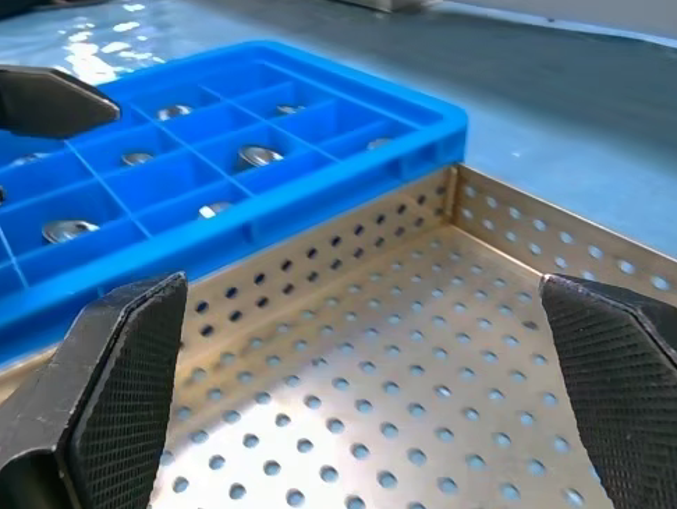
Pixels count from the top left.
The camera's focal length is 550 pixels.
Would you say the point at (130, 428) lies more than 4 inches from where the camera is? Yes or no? No
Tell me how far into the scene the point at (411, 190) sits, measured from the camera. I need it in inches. About 11 inches
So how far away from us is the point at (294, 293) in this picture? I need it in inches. About 11 inches
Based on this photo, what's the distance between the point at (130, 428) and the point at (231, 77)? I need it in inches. About 15 inches
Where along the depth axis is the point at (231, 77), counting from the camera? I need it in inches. About 17 inches
